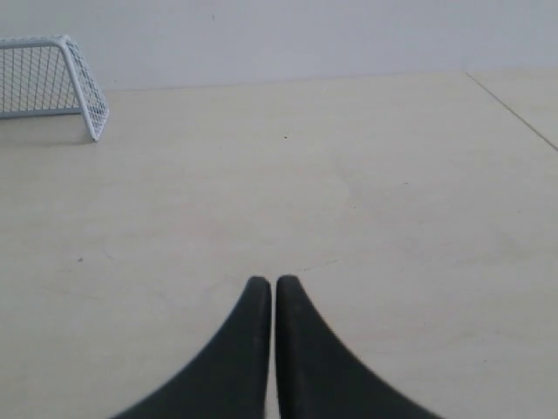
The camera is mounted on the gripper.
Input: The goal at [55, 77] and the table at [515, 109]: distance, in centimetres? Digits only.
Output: 62.0
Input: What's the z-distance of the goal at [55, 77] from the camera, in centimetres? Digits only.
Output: 58.6
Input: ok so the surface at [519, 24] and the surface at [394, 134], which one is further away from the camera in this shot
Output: surface at [519, 24]
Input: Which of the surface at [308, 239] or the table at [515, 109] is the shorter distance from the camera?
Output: surface at [308, 239]
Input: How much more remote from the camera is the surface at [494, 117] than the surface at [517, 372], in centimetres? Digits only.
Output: 28.5
